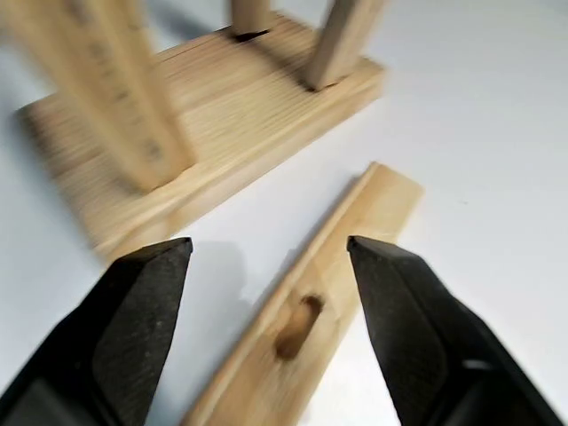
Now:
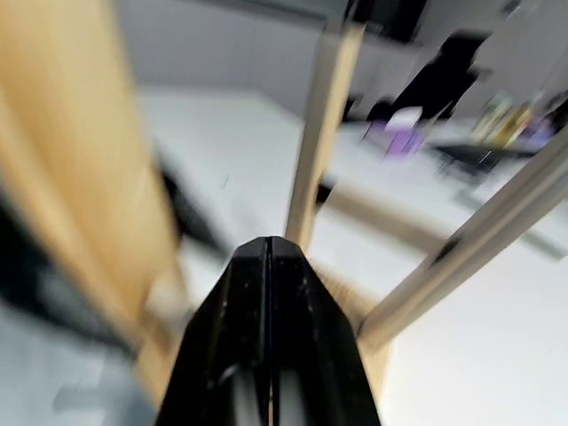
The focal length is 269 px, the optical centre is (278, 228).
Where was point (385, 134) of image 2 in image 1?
out of view
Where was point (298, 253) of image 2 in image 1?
on the gripper
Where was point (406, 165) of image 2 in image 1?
out of view
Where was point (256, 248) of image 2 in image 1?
on the gripper
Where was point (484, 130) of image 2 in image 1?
out of view
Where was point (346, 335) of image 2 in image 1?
on the gripper
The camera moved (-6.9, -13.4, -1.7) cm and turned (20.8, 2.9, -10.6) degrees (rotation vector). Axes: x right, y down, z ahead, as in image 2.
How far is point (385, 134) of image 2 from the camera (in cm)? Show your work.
Match in image 1: out of view, so can't triangulate
Depth ≈ 68.5 cm
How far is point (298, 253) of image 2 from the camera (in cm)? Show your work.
Match in image 1: it moves with the camera, so can't triangulate
Depth ≈ 8.2 cm
